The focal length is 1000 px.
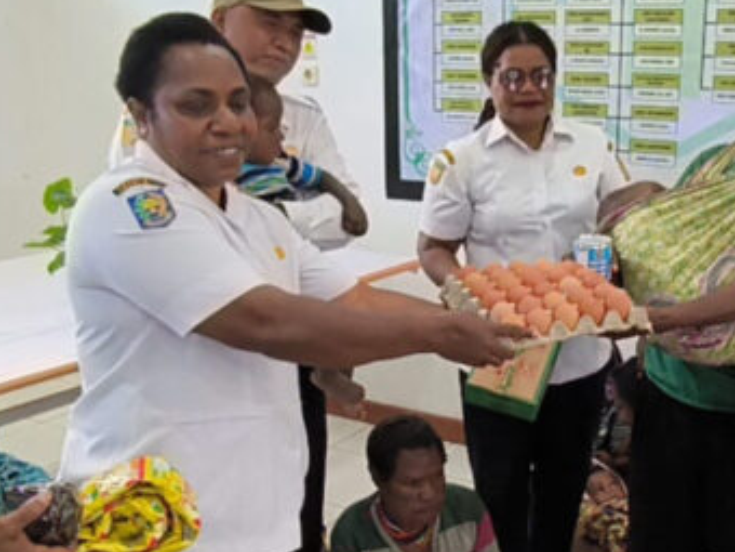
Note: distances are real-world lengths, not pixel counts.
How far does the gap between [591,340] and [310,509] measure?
809 millimetres

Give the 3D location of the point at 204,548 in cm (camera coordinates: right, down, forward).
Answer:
(-23, 38, 138)

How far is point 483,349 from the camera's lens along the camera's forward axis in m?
1.54

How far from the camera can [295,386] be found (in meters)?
1.52

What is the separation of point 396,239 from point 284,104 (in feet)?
5.59

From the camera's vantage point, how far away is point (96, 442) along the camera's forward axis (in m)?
1.40

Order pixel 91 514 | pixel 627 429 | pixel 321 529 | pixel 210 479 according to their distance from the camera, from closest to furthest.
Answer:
pixel 91 514 < pixel 210 479 < pixel 321 529 < pixel 627 429

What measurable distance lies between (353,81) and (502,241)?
1.94 m

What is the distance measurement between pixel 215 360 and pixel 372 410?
10.2 ft

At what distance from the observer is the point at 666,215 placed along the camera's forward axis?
2.13m

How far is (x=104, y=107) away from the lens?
503cm

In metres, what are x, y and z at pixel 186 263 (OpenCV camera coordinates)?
(-0.24, -0.02, 1.30)

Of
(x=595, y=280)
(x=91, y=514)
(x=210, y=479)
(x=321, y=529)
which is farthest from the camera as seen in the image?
(x=321, y=529)

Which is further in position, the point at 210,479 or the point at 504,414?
the point at 504,414

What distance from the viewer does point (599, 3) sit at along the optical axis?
3630 mm

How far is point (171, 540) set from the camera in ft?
3.93

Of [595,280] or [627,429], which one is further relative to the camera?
[627,429]

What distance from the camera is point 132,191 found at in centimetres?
133

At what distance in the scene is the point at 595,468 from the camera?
11.1ft

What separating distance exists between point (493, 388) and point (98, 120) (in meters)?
3.35

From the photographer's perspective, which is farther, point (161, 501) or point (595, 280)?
point (595, 280)

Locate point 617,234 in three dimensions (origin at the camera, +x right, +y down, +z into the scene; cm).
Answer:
(54, -9, 222)

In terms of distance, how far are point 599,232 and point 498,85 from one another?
0.45 metres
